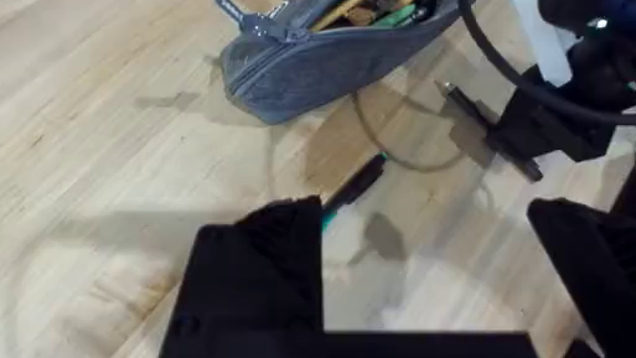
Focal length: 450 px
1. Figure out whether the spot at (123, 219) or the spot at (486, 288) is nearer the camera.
spot at (123, 219)
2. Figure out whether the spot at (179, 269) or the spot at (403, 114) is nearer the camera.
spot at (179, 269)
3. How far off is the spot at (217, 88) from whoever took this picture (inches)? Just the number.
15.0
